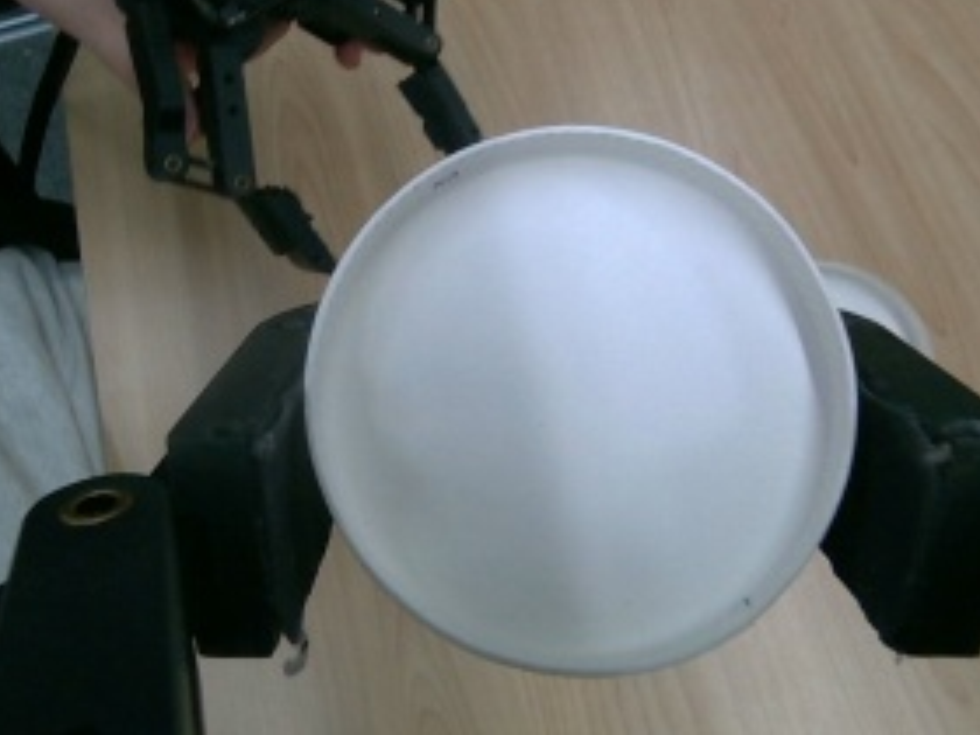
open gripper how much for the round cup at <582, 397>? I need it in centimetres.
5.4cm.
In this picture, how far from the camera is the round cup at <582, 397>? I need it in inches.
3.1in.
